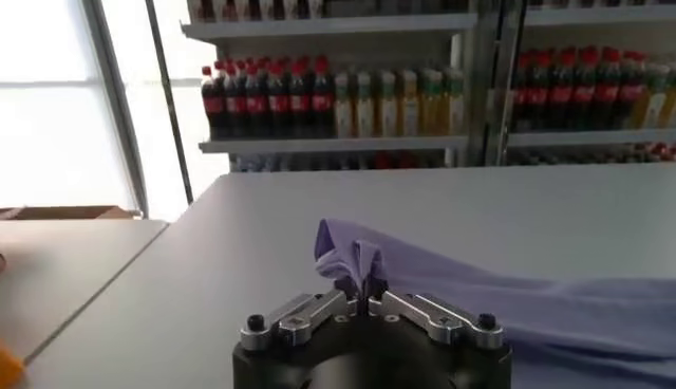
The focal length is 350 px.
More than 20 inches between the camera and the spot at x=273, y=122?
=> yes
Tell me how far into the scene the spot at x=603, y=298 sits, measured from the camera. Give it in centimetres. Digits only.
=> 29.6
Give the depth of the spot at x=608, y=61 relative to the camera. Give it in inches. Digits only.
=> 42.3
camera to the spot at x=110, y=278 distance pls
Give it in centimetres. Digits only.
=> 37.0
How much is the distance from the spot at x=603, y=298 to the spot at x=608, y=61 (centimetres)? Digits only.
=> 111.8
